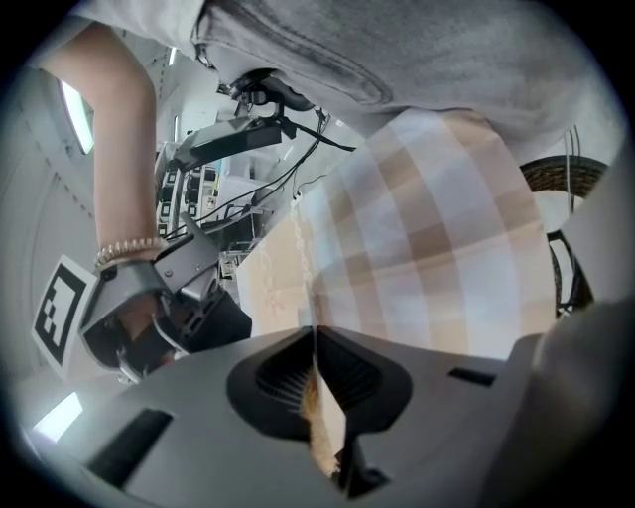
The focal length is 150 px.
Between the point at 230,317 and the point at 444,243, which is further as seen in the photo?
the point at 230,317

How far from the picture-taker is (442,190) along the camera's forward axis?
9.1cm

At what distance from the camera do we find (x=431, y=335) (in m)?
0.10

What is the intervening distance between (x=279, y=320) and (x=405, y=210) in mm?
319

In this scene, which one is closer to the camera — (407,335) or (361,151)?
(407,335)

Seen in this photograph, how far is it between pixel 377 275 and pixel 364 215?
0.06m

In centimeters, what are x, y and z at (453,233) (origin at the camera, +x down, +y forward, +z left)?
(-1.4, 8.7, -10.1)

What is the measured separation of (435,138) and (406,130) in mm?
30

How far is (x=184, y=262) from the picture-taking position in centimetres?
9.1

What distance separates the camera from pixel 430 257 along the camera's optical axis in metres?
0.10

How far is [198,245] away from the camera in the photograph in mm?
103

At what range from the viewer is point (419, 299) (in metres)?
0.11

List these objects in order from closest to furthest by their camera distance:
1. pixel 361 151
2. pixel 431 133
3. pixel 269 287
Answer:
pixel 431 133 → pixel 361 151 → pixel 269 287

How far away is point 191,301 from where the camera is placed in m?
0.09

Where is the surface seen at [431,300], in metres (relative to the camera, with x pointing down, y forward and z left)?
(0.037, 0.098, -0.090)

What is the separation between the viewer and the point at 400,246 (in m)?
0.12
